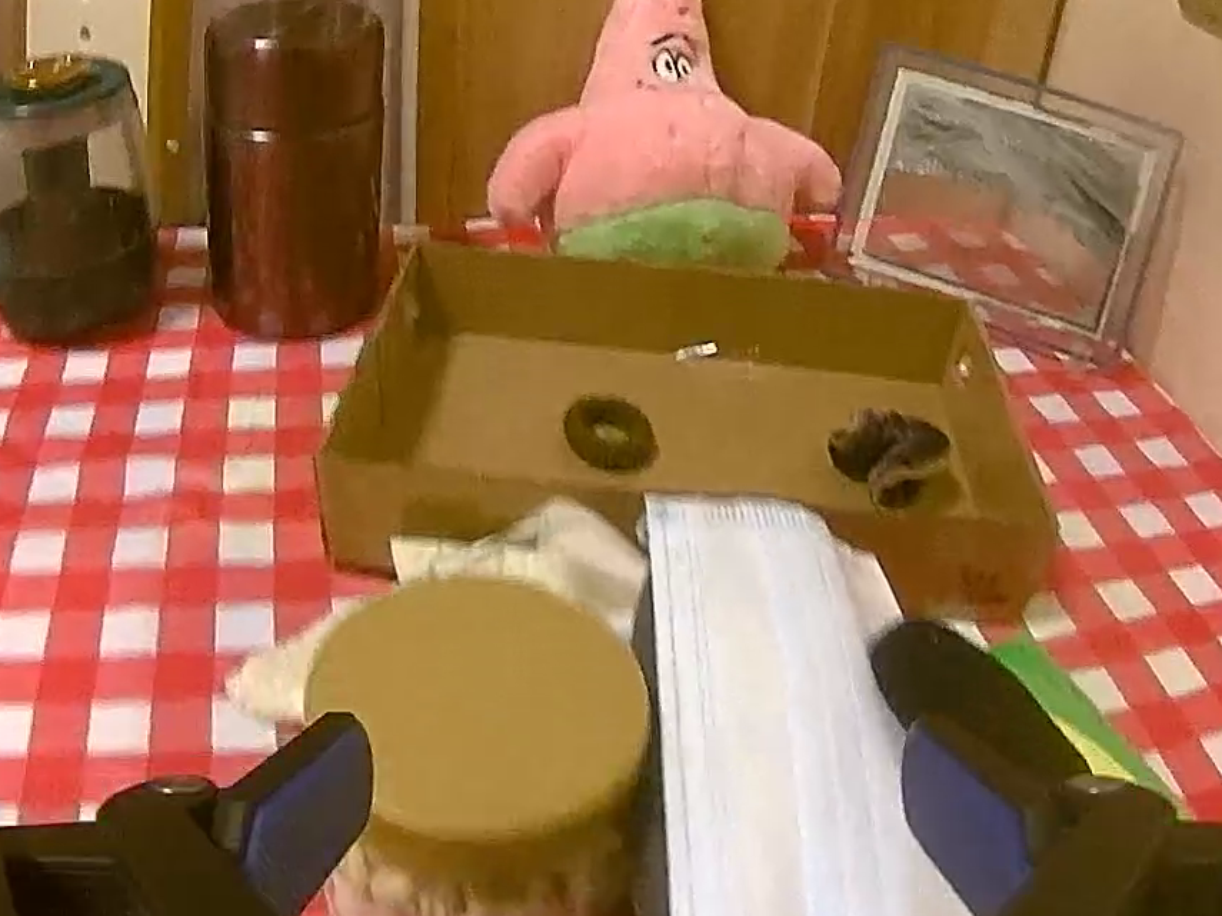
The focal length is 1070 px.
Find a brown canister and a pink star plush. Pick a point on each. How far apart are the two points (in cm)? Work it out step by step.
Brown canister: at (292, 170), depth ≈ 57.1 cm
Pink star plush: at (659, 119), depth ≈ 62.7 cm
Gap across the image ≈ 21.5 cm
Depth gap = 62.7 − 57.1 = 5.6 cm
Straight-line distance = √(gap across the image² + depth gap²) = √(21.5² + 5.6²) = 22.2 cm
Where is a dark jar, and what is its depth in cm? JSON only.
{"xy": [59, 212], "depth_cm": 56.0}
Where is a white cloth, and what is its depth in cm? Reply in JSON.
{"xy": [566, 549], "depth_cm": 39.1}
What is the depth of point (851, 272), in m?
0.731
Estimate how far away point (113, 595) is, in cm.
45.2
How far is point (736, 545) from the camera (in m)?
0.341
